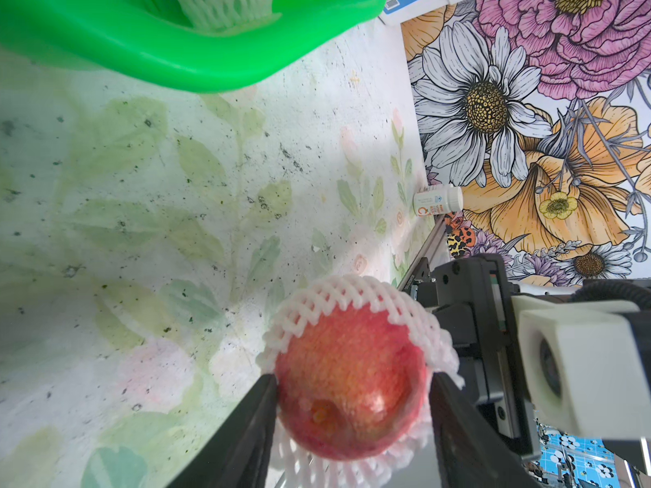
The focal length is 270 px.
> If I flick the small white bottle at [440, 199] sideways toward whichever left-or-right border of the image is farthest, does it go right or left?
left
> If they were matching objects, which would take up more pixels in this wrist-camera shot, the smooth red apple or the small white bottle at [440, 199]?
the smooth red apple
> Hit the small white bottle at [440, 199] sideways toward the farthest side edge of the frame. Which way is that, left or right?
left
